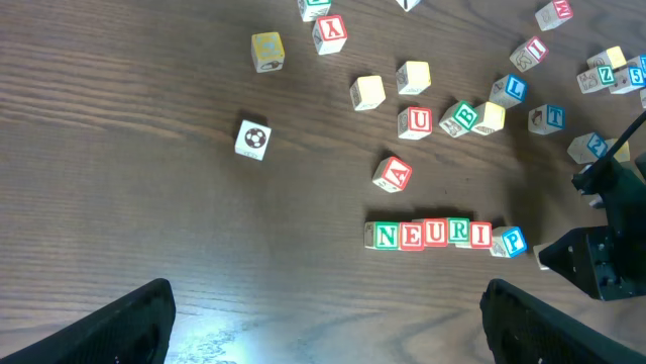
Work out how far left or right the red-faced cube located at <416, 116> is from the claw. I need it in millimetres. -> I'd say 108 millimetres right.
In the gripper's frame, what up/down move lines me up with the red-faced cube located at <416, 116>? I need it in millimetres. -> It's 28 millimetres down.
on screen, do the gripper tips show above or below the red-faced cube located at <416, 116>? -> In the photo, the gripper tips are below the red-faced cube located at <416, 116>.
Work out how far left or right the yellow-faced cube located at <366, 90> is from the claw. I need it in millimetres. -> I'd say 47 millimetres right.
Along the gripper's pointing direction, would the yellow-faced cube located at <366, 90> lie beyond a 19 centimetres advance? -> Yes.
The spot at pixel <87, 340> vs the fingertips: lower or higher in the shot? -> In the shot, the spot at pixel <87, 340> appears lower than the fingertips.
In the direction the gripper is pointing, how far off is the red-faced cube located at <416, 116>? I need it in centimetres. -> That'd be 31 centimetres.
